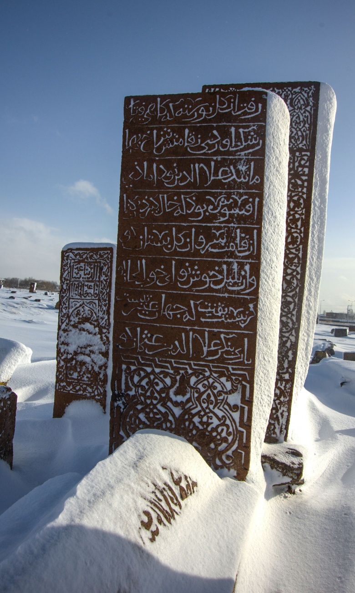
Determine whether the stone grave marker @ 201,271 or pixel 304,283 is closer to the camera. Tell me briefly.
The stone grave marker @ 201,271 is closer.
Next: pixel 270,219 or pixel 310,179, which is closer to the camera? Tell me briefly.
Closer: pixel 270,219
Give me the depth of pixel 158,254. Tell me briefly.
Estimated at 2.67 meters.
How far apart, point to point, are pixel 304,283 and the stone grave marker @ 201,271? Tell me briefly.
It comes to 1.37 meters.
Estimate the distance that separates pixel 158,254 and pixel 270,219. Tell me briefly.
Estimated: 0.67 meters.
